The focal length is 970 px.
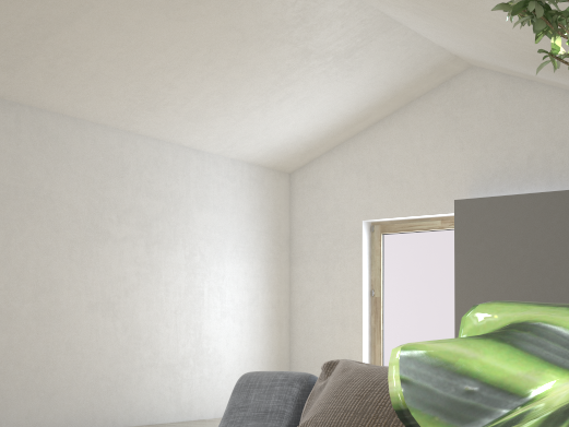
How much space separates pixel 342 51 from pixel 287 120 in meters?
1.23

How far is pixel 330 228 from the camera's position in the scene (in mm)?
11072

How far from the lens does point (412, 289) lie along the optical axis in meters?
10.6

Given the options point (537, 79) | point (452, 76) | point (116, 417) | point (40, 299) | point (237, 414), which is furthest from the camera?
point (452, 76)

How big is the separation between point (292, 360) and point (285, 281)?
36.6 inches

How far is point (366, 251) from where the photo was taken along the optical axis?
35.6 feet

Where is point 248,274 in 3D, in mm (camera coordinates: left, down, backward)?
(392, 675, -10683)

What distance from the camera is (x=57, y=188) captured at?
28.3ft

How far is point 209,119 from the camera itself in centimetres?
964

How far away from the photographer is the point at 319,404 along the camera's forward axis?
6.30 ft

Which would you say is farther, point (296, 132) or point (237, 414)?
point (296, 132)

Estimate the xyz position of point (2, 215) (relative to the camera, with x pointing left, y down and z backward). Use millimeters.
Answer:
(2280, 32, -8131)

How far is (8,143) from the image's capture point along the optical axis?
27.1ft

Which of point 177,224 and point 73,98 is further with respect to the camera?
point 177,224

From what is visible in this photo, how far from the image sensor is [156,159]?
9.67 m

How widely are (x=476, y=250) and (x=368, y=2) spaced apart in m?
2.72

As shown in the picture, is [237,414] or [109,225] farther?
[109,225]

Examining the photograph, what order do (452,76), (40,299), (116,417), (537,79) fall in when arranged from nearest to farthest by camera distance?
(40,299) < (116,417) < (537,79) < (452,76)

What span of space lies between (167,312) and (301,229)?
7.60ft

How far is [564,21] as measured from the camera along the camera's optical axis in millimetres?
2550

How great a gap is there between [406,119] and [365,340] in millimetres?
2463

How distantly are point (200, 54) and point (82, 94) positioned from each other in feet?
3.47

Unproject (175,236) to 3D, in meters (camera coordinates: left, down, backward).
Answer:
(1.08, 0.24, -9.78)
